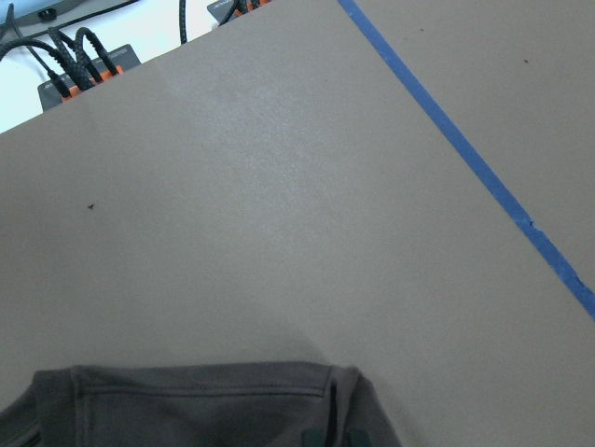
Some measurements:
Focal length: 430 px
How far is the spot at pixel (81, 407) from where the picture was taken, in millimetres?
216 mm
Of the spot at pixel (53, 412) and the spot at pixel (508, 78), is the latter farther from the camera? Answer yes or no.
yes
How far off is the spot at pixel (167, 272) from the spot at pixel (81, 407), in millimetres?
79 mm
